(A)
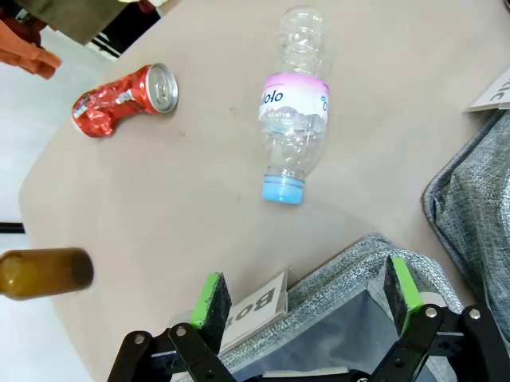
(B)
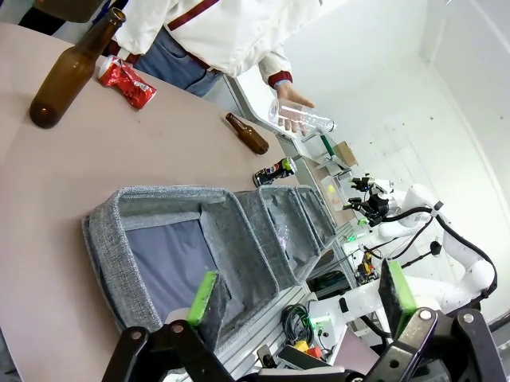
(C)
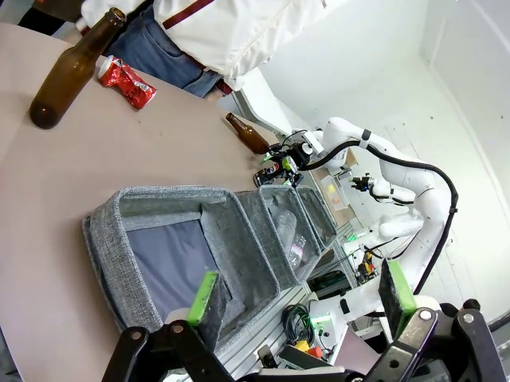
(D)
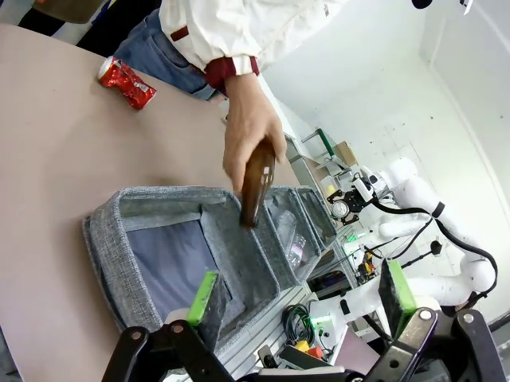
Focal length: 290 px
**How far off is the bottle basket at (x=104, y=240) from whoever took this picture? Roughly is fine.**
29 cm

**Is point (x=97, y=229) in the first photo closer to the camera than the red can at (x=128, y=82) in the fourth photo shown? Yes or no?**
yes

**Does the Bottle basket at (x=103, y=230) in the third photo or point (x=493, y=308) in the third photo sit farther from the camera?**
point (x=493, y=308) in the third photo

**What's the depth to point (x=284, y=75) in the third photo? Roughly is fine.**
284 cm

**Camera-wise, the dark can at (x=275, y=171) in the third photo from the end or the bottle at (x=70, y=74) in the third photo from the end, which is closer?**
the bottle

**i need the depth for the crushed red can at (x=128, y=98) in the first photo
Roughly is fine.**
26 cm

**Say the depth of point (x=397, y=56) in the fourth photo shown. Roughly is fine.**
302 cm

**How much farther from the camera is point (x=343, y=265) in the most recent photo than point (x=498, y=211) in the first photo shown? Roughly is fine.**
184 cm

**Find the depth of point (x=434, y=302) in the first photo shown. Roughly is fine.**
9 cm

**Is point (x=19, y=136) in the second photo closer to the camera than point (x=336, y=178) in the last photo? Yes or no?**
yes

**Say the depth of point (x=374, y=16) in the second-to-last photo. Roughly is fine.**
220 cm

